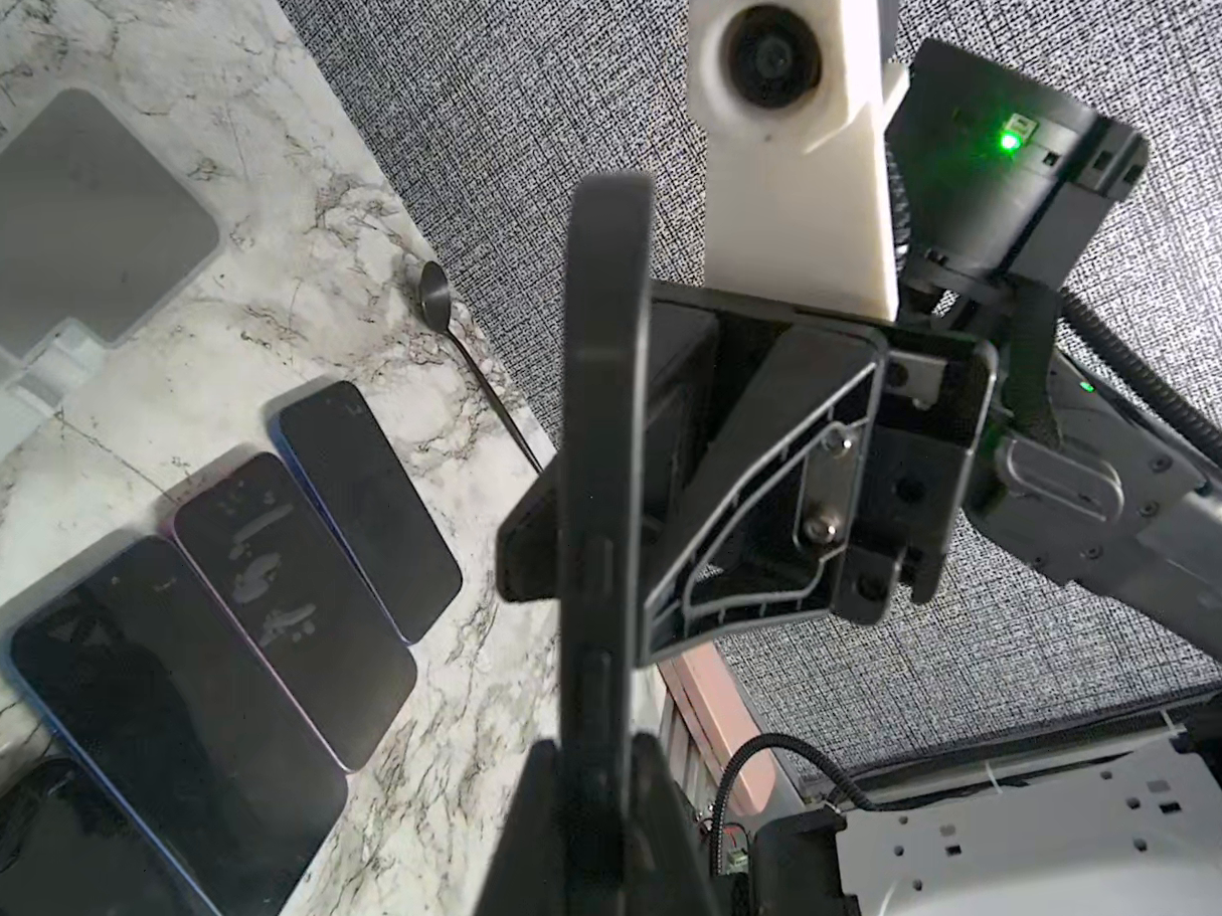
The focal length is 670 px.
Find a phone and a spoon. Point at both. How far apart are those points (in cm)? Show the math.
Phone: pixel (327, 433), depth ≈ 39.2 cm
Spoon: pixel (434, 287), depth ≈ 53.3 cm
Difference across the image ≈ 10.6 cm
Depth difference = 53.3 - 39.2 = 14.1 cm
Distance = √(difference across the image² + depth difference²) = √(10.6² + 14.1²) = 17.6 cm
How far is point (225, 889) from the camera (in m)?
0.257
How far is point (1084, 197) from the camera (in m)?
0.203
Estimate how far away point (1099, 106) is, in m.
0.503
